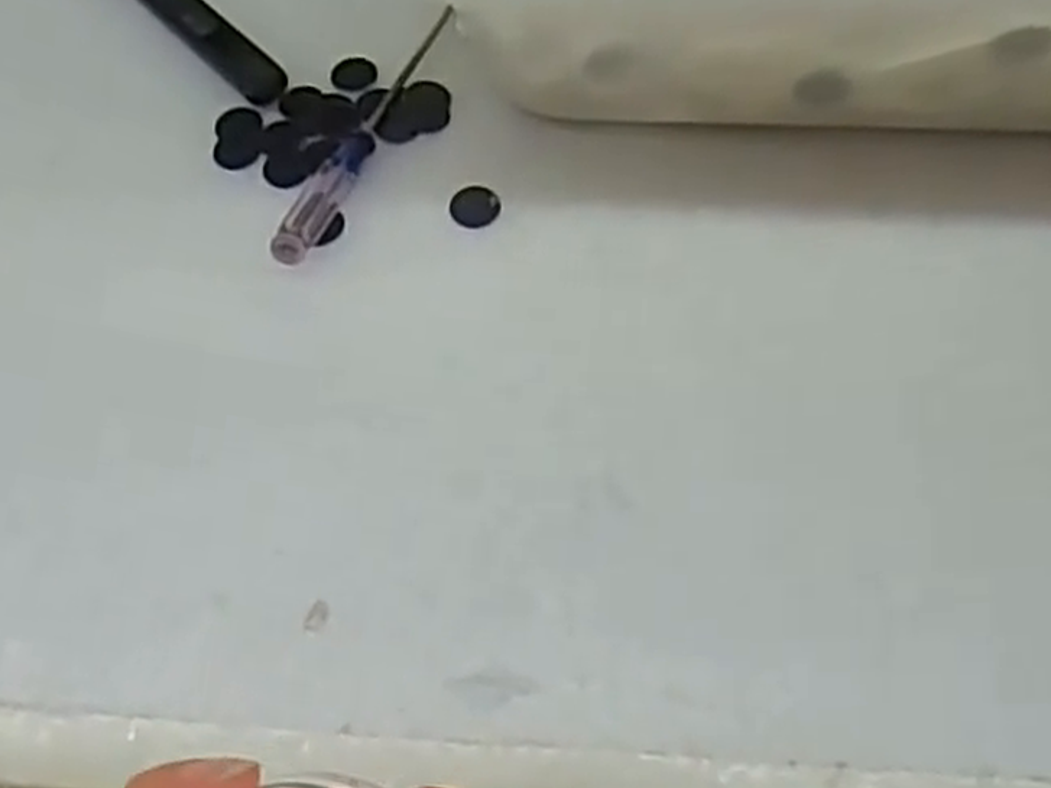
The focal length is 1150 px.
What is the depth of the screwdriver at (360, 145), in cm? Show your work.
Edges: (446, 6), (288, 266)
Real size parallel to the image plane ≈ 9.6 cm
Apparent size = sqrt((446 - 288)^2 + (266 - 6)^2) = 304 px
Depth = focal length * real size / apparent size = 1150 * 9.6 / 304 = 36.3 cm
